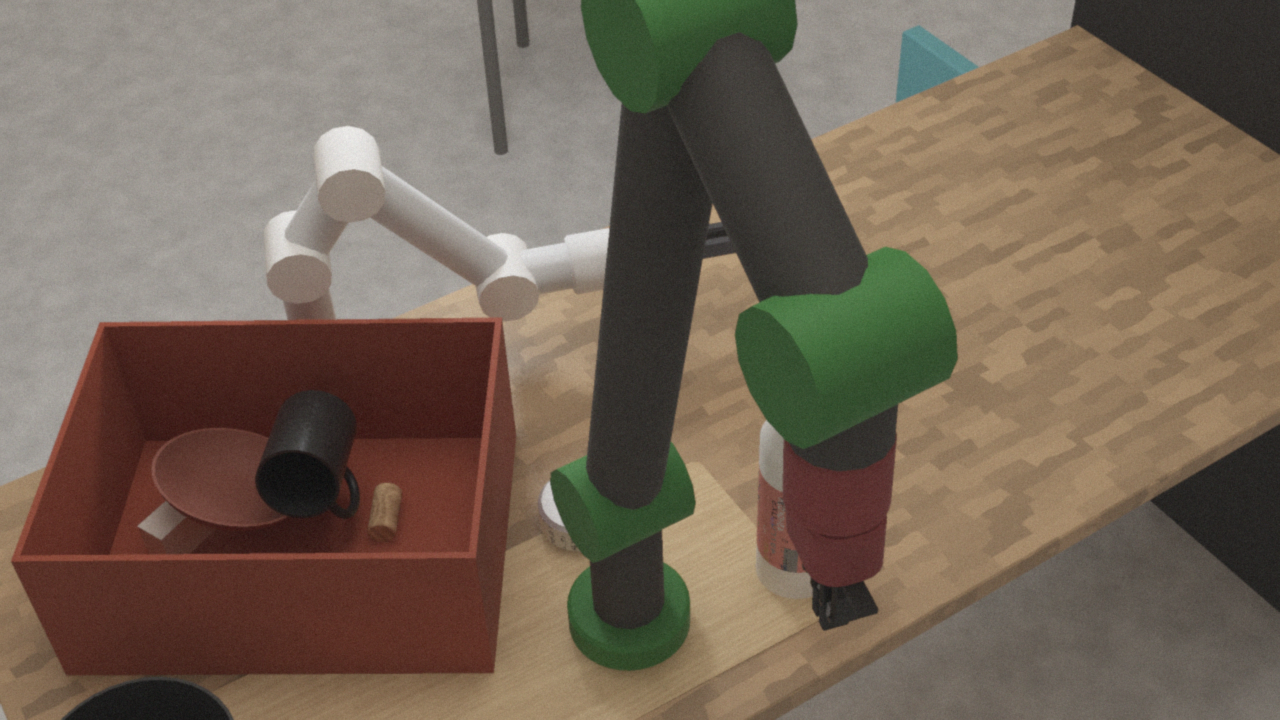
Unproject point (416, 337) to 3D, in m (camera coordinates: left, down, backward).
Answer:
(0.221, -0.022, -1.592)

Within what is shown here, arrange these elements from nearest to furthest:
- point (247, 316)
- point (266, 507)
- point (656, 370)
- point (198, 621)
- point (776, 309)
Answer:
1. point (776, 309)
2. point (656, 370)
3. point (198, 621)
4. point (266, 507)
5. point (247, 316)

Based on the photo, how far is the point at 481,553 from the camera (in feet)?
4.606

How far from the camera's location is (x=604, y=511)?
4.391 feet

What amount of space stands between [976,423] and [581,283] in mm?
441

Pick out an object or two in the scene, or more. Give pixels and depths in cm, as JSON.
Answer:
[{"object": "bowl", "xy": [214, 478], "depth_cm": 159.1}]

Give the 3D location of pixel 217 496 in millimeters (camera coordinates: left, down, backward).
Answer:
(413, 133, -1570)

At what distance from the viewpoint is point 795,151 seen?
91.0 cm

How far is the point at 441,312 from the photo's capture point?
6.038 feet

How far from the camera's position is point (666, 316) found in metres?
1.130

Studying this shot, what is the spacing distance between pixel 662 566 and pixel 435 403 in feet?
1.117

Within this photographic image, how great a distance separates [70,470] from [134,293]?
1.506 m

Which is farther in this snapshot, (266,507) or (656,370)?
(266,507)

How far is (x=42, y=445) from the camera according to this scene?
266.7 cm

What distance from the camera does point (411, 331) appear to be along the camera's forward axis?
1.586 m

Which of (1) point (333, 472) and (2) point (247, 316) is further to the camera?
(2) point (247, 316)

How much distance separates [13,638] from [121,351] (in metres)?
0.296

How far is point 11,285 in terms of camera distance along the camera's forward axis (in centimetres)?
295.9
